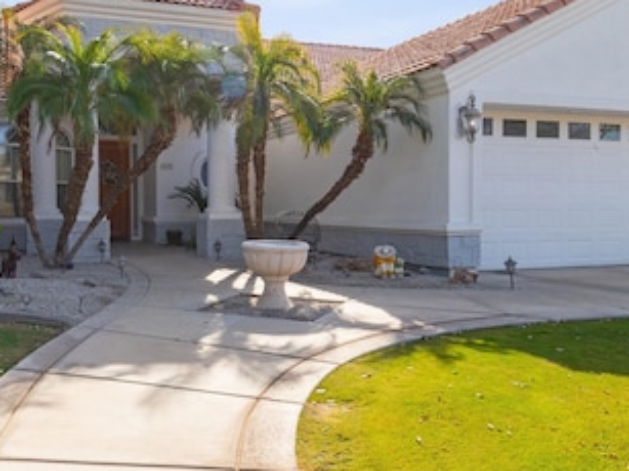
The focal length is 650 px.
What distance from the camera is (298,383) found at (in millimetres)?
5783

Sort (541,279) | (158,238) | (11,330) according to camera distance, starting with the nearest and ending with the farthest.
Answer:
(11,330)
(541,279)
(158,238)

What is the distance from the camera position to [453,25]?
666 inches

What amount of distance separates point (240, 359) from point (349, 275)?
6.18 metres

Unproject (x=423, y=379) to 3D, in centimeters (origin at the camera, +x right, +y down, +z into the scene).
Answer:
(92, 127, 619)

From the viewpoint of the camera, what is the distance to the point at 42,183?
13060 mm

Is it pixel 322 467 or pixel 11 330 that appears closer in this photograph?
pixel 322 467

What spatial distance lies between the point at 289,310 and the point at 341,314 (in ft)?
2.23

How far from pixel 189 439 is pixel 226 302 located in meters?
4.88

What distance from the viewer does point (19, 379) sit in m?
5.30

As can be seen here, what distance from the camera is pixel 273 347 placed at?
700 centimetres

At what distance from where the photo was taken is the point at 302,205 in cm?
1721

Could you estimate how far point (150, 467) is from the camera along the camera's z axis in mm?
3938

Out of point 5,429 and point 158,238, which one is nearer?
point 5,429

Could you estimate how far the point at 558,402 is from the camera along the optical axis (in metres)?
5.81

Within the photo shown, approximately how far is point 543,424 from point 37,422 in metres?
3.65

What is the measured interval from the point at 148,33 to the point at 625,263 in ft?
37.0

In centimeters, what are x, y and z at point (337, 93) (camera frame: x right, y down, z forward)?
(38, -273, 1252)

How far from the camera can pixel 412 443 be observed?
464 centimetres

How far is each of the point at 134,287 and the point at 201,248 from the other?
4636 millimetres

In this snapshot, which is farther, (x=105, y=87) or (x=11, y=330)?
(x=105, y=87)

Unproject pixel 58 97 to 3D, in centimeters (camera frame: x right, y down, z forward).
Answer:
(-412, -222, 988)

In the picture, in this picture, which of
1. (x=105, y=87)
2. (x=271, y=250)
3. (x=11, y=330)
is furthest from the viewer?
(x=105, y=87)
